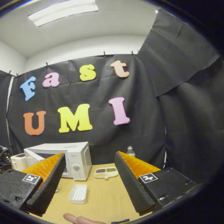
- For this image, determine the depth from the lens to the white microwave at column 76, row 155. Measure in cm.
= 46.4
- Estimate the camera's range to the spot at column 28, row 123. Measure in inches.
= 31.7
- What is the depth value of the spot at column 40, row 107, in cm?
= 89.3
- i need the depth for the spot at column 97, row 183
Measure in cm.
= 41.9
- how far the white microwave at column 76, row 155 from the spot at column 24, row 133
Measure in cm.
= 83.0
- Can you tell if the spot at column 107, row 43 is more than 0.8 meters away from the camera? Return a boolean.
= True
